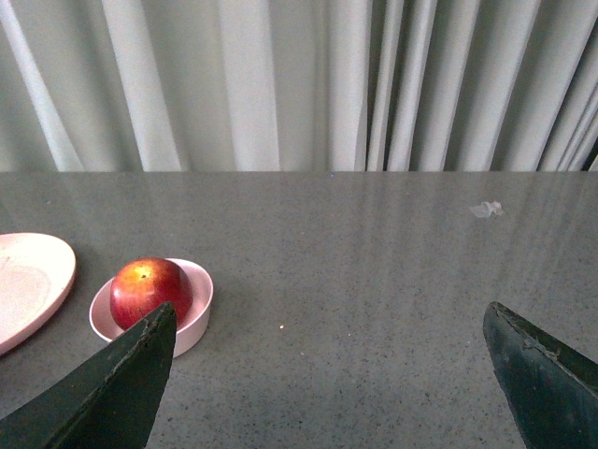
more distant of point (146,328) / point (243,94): point (243,94)
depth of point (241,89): 64.8 centimetres
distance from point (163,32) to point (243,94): 16.2 centimetres
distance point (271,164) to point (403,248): 32.6 centimetres
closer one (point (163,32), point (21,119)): point (163,32)
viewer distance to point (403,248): 52.2 centimetres
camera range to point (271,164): 72.8 centimetres
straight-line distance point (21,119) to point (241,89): 43.7 centimetres
